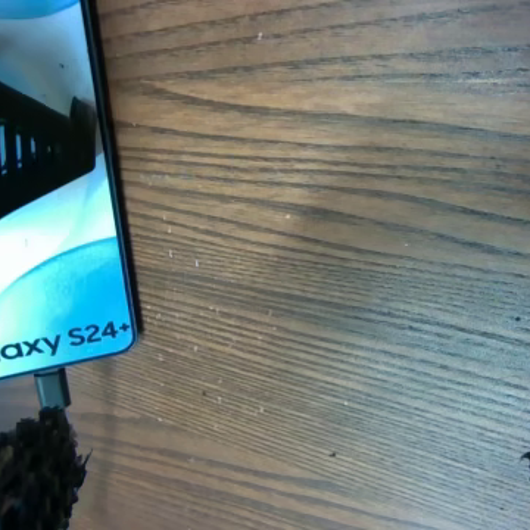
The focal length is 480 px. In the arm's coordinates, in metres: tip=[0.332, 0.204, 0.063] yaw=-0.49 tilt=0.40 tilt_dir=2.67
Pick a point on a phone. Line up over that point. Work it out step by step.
Phone: pixel (19, 302)
Where the gripper would land: (410, 286)
Offset right in the picture: about -0.161 m
Offset up in the picture: about -0.030 m
Picture right, in the arm's axes = (cos(yaw), sin(yaw)) = (cos(-0.49), sin(-0.49)) = (0.882, -0.471)
Picture up, in the arm's axes = (-sin(yaw), cos(yaw)) = (0.471, 0.882)
Move = offset right * picture right + offset up * picture up = -0.161 * (0.882, -0.471) + (-0.030) * (0.471, 0.882) = (-0.156, 0.049) m
New position = tip + move = (0.332, 0.204) + (-0.156, 0.049) = (0.176, 0.253) m
Length of the move = sqrt((-0.156)^2 + 0.049^2) = 0.164 m
Lined up before moving (within 0.02 m)? 0.164 >= 0.02, so no
